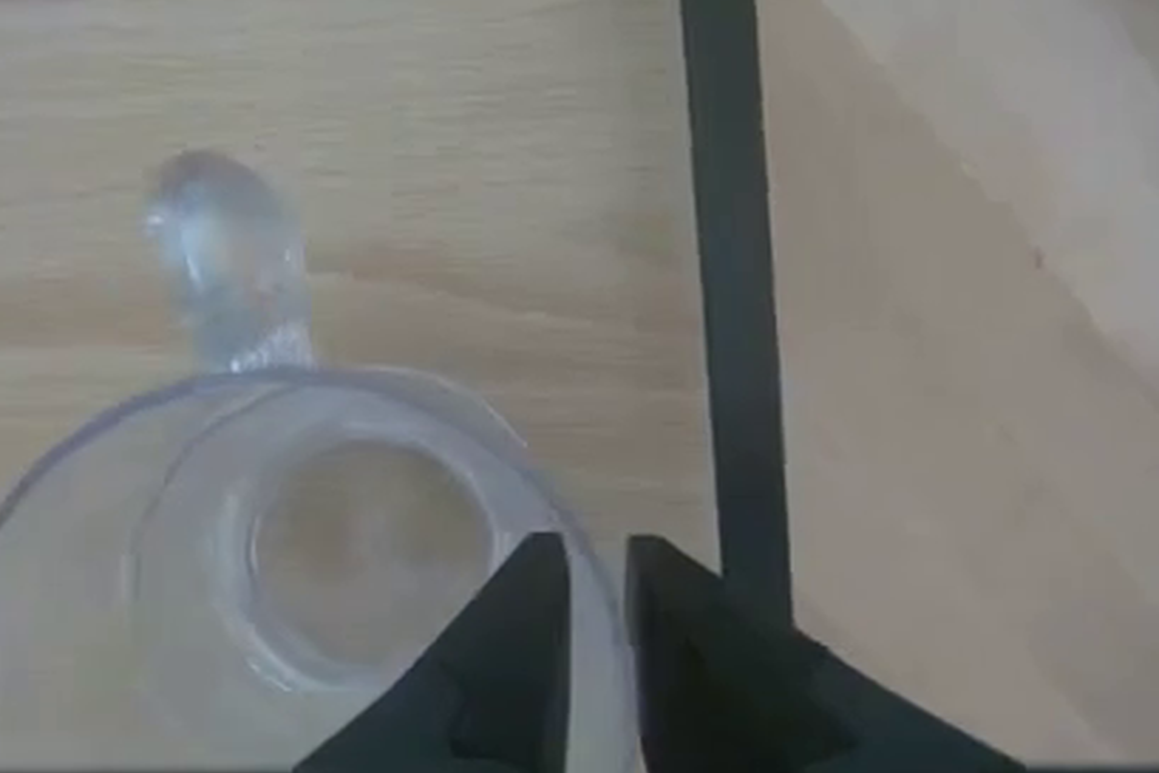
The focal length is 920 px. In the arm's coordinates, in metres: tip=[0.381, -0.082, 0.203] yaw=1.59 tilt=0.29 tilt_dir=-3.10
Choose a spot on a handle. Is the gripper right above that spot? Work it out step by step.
Handle: pixel (222, 219)
Going straight down, the gripper lands at: (582, 499)
Gap right in the image ≈ -0.068 m
Gap up in the image ≈ 0.053 m
Image right, in the arm's axes = (cos(yaw), sin(yaw)) = (cos(1.59), sin(1.59)) = (-0.019, 1.000)
Image up, in the arm's axes = (-sin(yaw), cos(yaw)) = (-1.000, -0.019)
Move = gap right × image right + gap up × image up = -0.068 × (-0.019, 1.000) + 0.053 × (-1.000, -0.019) = (-0.052, -0.069) m
Goal = tip + move = (0.381, -0.082) + (-0.052, -0.069) = (0.329, -0.151) m
Distance to move = √((-0.052)² + (-0.069)²) = 0.086 m
Lined up (within 0.02 m)? 0.086 ≥ 0.02, so no
